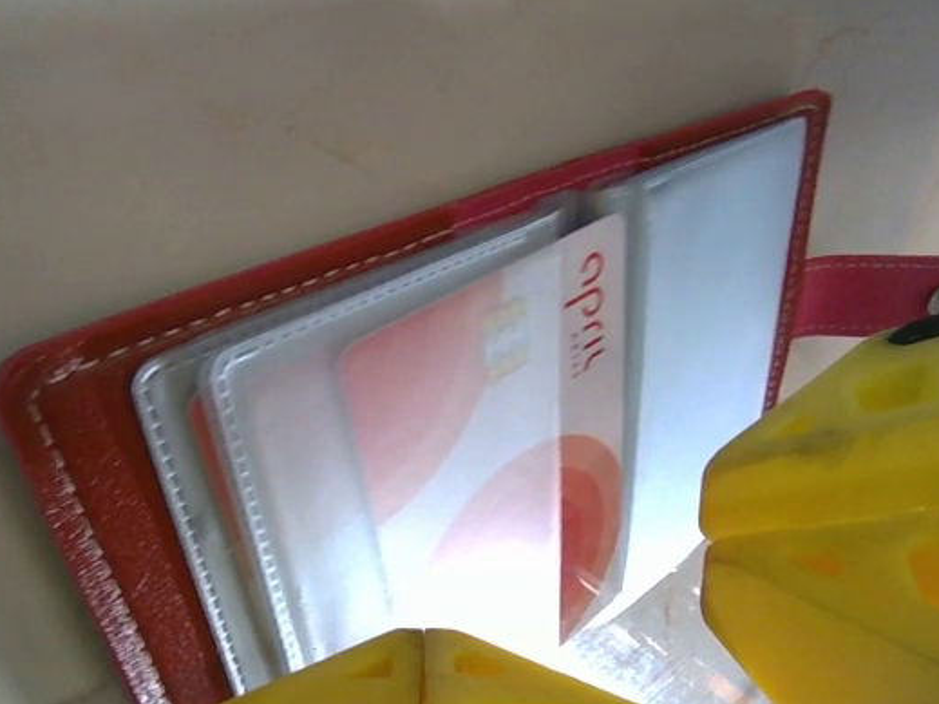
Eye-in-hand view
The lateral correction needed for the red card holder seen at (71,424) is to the left.
